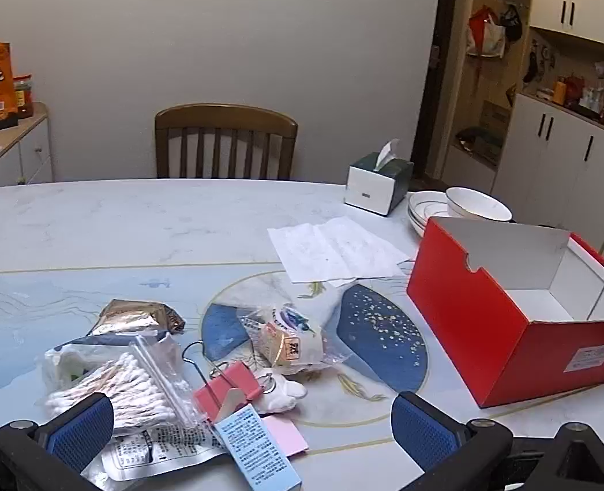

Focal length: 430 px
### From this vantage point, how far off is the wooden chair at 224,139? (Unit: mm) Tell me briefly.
Somewhere near 1402 millimeters.

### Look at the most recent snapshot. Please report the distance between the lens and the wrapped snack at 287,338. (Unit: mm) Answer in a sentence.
The camera is 371 millimeters from the wrapped snack at 287,338.

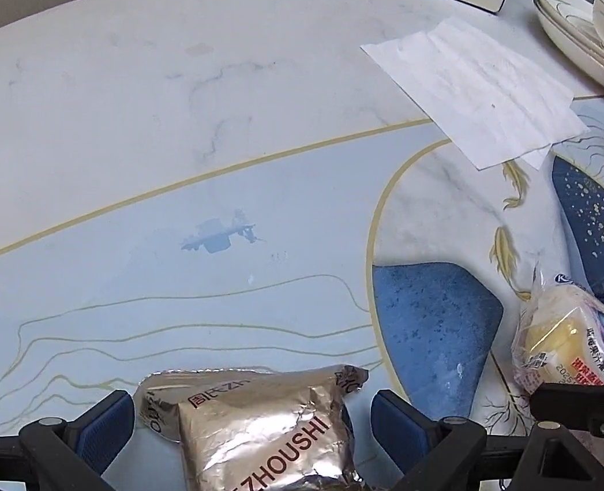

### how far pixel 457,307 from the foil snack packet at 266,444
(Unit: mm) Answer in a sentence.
I'd say 126 millimeters.

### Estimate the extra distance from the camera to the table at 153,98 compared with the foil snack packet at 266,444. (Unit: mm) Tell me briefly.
by 150 millimeters

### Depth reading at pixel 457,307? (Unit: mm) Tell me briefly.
Somewhere near 203 millimeters.

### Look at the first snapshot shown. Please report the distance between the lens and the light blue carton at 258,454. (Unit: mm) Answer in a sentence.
The depth is 269 millimeters.

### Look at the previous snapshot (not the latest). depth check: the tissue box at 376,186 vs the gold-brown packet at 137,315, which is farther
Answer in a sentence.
That would be the tissue box.

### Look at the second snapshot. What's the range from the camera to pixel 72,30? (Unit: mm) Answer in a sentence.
The depth is 321 millimeters.

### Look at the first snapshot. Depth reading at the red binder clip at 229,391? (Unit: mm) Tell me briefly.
304 millimeters or so.

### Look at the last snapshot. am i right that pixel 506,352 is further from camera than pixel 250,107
no

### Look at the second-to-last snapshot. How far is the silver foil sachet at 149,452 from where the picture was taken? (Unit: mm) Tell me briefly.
Roughly 259 millimeters.

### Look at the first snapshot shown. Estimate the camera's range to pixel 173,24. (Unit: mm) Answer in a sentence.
It's about 1185 millimeters away.

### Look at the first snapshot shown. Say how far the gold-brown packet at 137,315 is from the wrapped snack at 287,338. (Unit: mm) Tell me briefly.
About 137 millimeters.

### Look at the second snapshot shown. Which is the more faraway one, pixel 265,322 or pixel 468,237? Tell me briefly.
Pixel 468,237.

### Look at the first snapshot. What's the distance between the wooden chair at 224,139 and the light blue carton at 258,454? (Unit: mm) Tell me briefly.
1257 millimeters

